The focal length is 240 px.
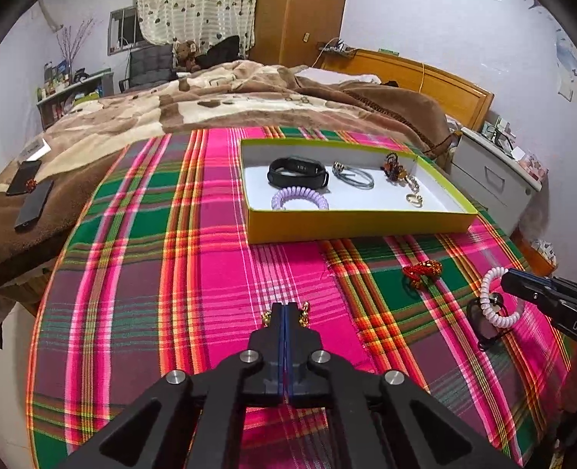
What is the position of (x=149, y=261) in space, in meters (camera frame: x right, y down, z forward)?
(-0.109, 0.020, 0.161)

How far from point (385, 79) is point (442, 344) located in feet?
5.662

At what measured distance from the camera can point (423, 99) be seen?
74.7 cm

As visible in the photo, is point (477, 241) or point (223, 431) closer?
point (223, 431)

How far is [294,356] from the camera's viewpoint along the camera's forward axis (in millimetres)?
77

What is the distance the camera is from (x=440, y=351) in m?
0.132

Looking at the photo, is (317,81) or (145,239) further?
(317,81)

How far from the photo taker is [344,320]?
5.83 inches

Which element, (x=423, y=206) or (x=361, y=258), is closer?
(x=361, y=258)

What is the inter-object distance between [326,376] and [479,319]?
19.0 centimetres

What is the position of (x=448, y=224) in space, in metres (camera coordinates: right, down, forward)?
(0.185, -0.014, 0.226)

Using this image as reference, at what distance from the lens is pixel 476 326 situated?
148 mm

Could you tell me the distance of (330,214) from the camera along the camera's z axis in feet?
0.592

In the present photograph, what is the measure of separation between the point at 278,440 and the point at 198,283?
0.114 meters

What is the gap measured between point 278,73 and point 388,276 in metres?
1.353

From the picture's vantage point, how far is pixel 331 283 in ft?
0.557

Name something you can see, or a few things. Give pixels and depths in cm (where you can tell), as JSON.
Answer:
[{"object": "gold chain", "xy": [305, 313]}, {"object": "plaid counter", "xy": [197, 271], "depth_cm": 16.1}]

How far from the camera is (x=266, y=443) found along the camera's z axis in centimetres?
8.5
